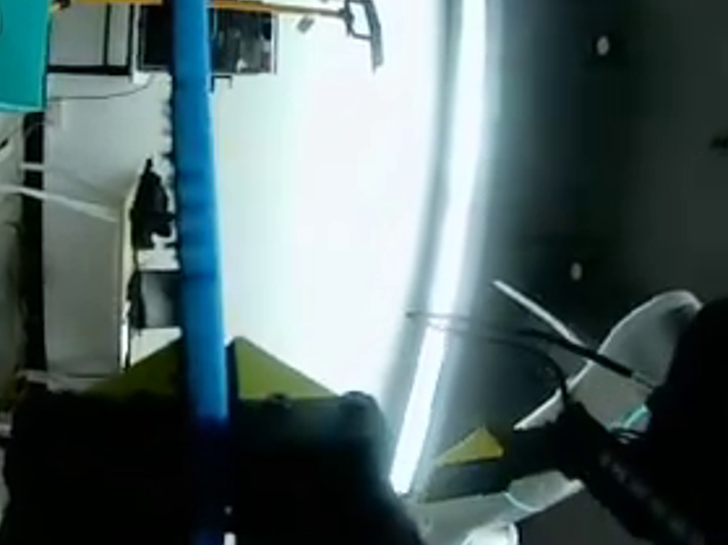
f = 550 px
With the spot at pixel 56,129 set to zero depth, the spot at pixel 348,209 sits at 0.6 m.
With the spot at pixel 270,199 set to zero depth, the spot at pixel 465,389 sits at 0.6 m.
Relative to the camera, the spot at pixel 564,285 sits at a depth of 3.5 m.
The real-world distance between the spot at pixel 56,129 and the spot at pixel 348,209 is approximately 1.8 m.
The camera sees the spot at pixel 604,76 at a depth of 3.0 m.
